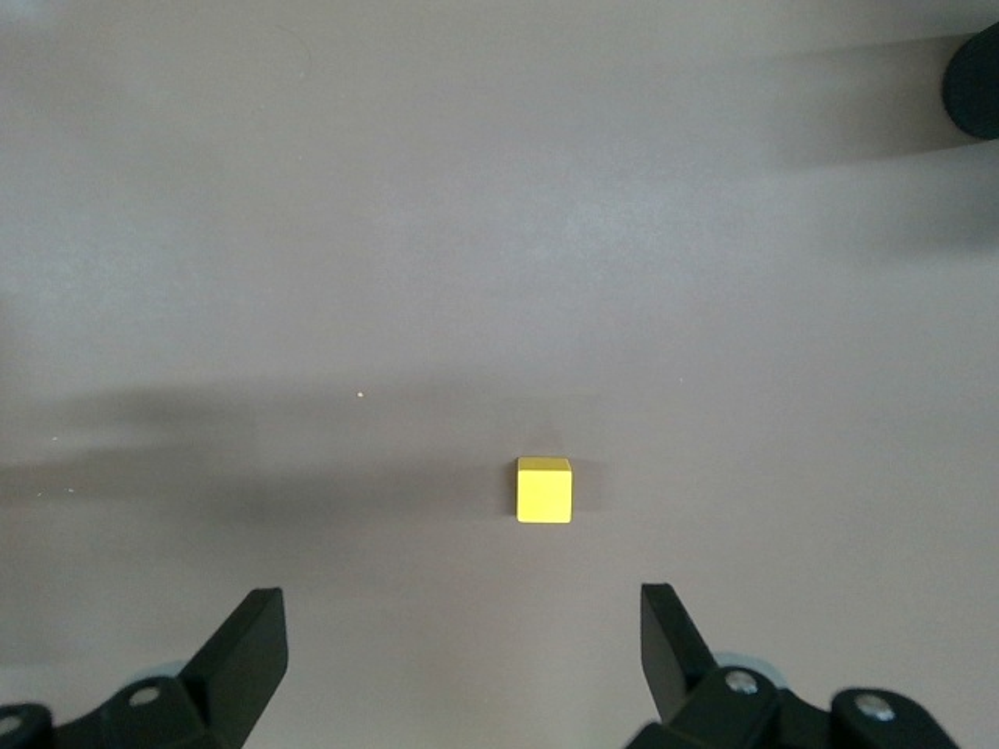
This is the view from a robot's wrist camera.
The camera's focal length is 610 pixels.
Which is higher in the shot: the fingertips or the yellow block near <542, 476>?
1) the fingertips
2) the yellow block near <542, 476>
2)
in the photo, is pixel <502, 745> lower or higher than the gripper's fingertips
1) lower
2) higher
1)
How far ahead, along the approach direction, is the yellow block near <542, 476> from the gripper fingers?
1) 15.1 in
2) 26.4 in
1)
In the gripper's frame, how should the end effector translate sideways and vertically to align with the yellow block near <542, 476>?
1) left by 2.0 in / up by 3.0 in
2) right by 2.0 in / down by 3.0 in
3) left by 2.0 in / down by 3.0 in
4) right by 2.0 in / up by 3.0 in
2)
